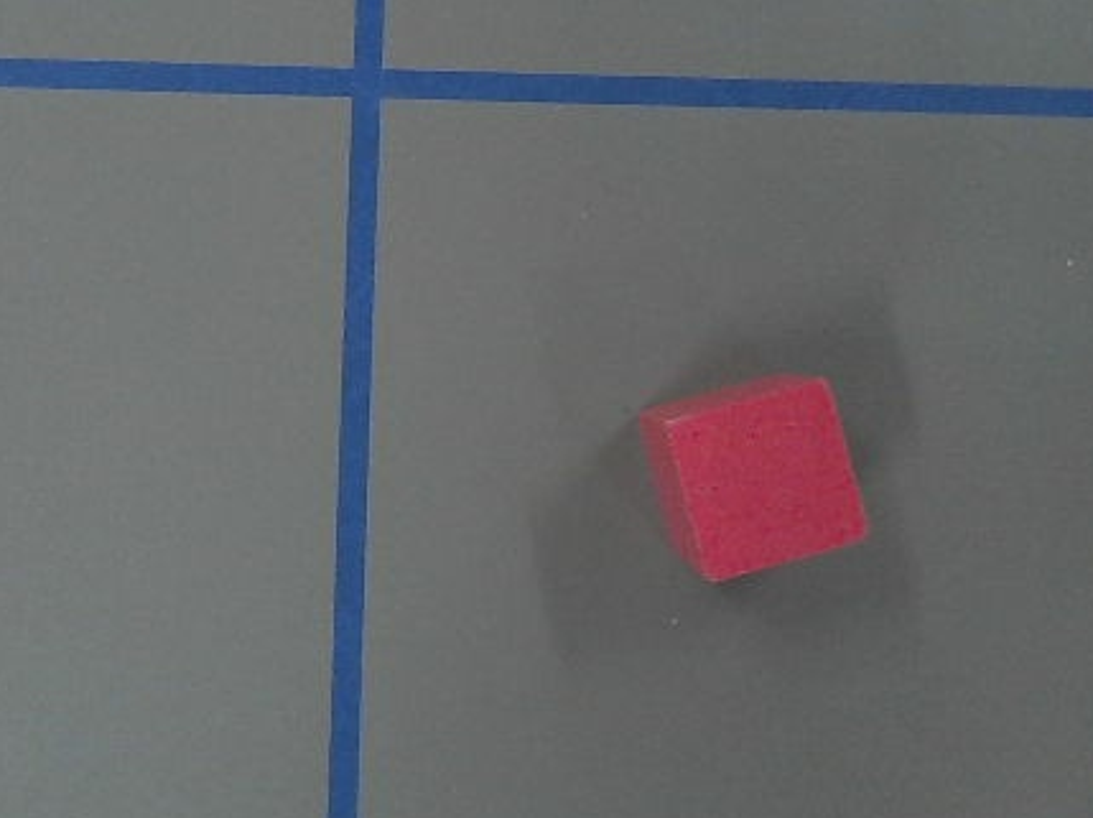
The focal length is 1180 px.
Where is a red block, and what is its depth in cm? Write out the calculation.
Pixel: (750, 459)
Endpoints: (731, 389), (777, 564)
Size in pixels = √((777 − 731)² + (564 − 389)²) = 181 px
Physical size ≈ 5.3 cm
Distance from the camera = focal length × physical size / size in pixels = 1180 × 5.3 / 181 = 34.6 cm
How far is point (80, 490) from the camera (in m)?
0.40
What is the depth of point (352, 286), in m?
0.40
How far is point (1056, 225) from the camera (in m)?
0.41
